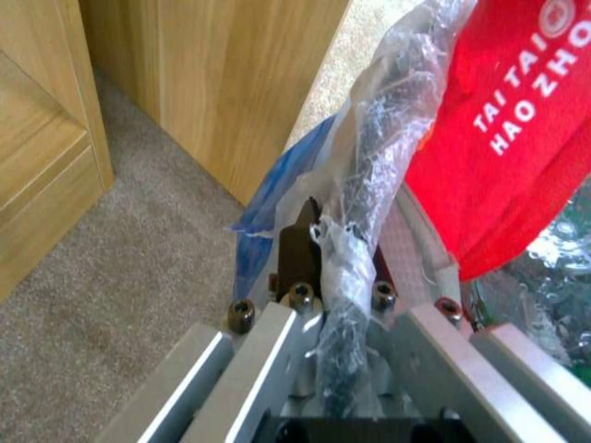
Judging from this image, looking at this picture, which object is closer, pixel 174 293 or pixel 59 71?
pixel 59 71

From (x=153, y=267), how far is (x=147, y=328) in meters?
0.052

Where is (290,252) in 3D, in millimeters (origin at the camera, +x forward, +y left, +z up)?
(118, 2, -8)

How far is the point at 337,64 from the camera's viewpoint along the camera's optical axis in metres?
0.595

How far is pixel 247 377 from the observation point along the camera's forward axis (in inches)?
2.80

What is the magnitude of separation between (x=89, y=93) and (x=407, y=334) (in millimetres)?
286

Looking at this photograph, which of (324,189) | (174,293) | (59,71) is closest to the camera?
(324,189)

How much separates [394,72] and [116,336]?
315mm

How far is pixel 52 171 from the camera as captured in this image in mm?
259

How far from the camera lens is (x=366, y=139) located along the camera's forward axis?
0.392 feet

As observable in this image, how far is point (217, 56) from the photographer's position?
26.7cm

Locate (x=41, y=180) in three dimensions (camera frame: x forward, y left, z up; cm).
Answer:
(25.3, 21.6, 2.8)

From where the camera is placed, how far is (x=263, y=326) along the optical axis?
0.281 ft

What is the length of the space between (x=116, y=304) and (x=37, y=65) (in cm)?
17.8

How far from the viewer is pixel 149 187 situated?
363 millimetres

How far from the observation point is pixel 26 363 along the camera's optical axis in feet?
0.887

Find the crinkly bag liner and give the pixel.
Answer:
(362, 173)

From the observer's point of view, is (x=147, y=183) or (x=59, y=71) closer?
(x=59, y=71)
